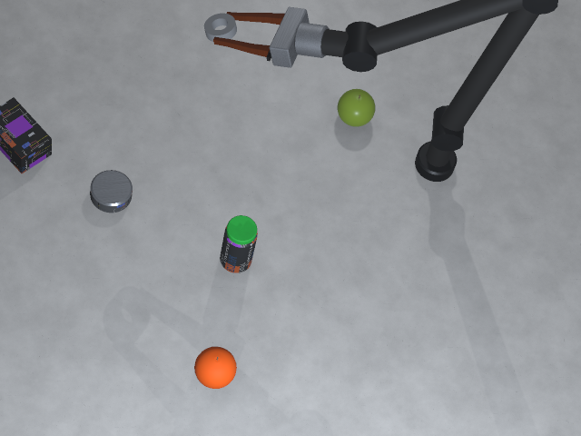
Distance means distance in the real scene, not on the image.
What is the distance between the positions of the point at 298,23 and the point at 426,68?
23.53 inches

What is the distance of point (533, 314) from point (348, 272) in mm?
386

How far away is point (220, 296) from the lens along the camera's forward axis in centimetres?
348.9

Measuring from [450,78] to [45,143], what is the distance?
2.957ft

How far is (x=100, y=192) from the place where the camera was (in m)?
3.53

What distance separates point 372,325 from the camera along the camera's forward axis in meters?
3.50

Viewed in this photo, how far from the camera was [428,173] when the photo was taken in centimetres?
365.7

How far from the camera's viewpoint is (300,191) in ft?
11.92

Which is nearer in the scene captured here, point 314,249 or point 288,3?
point 314,249

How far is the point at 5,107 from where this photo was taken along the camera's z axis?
356.9cm

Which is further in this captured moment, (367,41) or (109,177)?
(109,177)

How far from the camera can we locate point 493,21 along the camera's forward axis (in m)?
3.91

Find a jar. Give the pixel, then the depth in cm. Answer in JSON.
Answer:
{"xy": [239, 244], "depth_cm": 341.8}

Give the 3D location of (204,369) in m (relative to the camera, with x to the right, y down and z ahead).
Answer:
(-0.163, 0.288, 3.336)

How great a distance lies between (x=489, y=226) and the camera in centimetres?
364.7

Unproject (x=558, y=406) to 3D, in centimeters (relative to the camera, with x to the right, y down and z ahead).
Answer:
(53.0, 37.2, 346.3)

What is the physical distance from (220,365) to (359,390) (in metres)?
0.29

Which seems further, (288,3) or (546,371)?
(288,3)
